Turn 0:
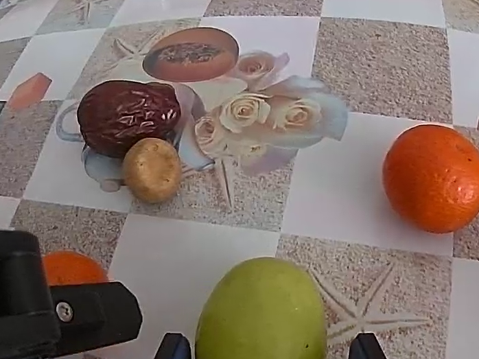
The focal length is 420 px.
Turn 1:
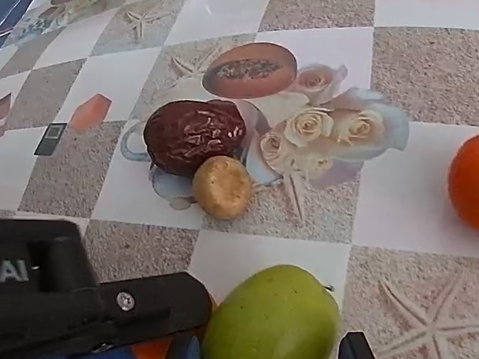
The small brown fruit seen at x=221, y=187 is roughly 2.5 cm across.
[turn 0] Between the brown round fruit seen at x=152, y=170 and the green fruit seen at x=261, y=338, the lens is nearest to the green fruit.
